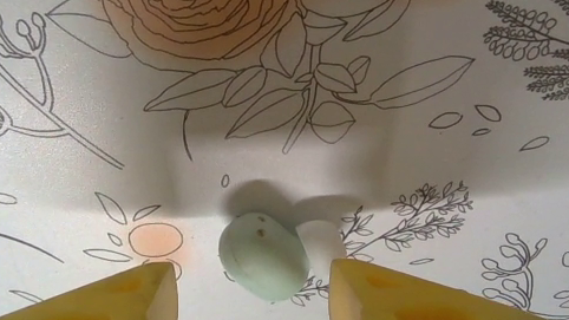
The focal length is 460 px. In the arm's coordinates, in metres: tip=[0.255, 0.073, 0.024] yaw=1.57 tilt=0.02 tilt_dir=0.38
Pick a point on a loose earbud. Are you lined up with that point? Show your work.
Loose earbud: at (263, 256)
Spot straight below the gripper: (252, 259)
Error right in the image ≈ 0.002 m
Error up in the image ≈ 0.000 m
Image right, in the arm's axes = (cos(yaw), sin(yaw)) = (cos(1.57), sin(1.57)) = (0.001, 1.000)
Image up, in the arm's axes = (-sin(yaw), cos(yaw)) = (-1.000, 0.001)
Move = error right × image right + error up × image up = 0.002 × (0.001, 1.000) + 0.000 × (-1.000, 0.001) = (0.000, 0.002) m
Goal = tip + move = (0.255, 0.073) + (0.000, 0.002) = (0.255, 0.075) m
Length of the move = √(0.000² + 0.002²) = 0.002 m
Lined up (within 0.02 m)? 0.002 < 0.02, so yes
